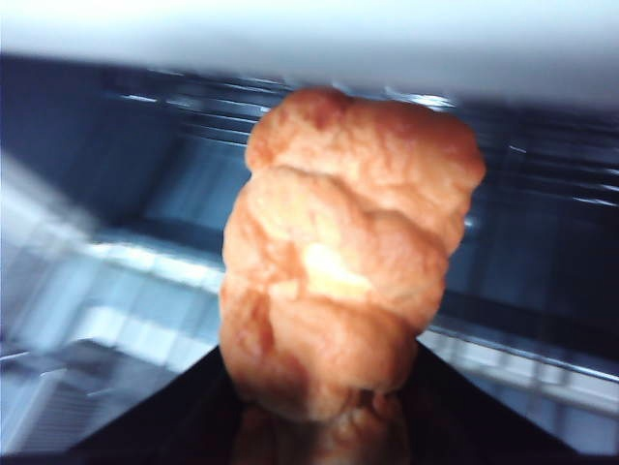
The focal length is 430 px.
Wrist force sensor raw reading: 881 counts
Query: Along the viewing direction, how far away is the point at (146,444)? Measure in cm. Roughly is fine. Just the number.
Result: 7
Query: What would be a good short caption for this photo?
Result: Golden-brown bread held up close
Query: Need the closer of the point at (191,193) and the point at (194,377) to the camera.
Result: point at (194,377)
Query: Please identify which of the point at (127,30) and the point at (511,39) is nearest the camera.
Result: point at (511,39)
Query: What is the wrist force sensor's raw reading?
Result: 881 counts
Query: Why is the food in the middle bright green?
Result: It isn't green; it's golden-brown.
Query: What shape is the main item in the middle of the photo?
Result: It is a lumpy, elongated shape with rounded bulges, a bit like a braid.
Query: Depth estimate for the bread at (348,261), please. Measure in cm. Roughly is fine. Just the number.
Result: 8
